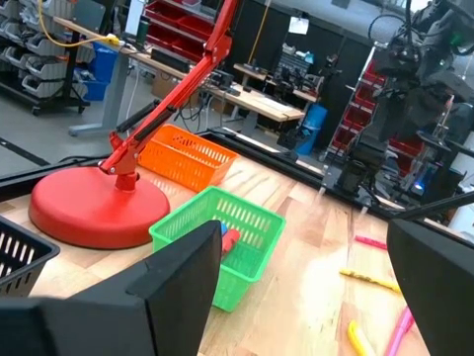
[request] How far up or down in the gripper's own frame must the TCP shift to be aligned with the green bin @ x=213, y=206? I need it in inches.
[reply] The up/down offset of the green bin @ x=213, y=206 from the tool axis, in the gripper's frame, is 5.0 inches down.
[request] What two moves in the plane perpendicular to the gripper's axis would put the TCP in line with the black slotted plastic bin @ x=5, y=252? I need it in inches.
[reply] Go 8.9 inches to the left and 3.3 inches down.
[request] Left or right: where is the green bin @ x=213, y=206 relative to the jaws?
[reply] Left, no doubt.
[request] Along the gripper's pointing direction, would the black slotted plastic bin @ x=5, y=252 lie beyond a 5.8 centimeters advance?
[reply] Yes.
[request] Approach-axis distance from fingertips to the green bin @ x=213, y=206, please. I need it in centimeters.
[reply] 30.2 centimeters along the approach axis.
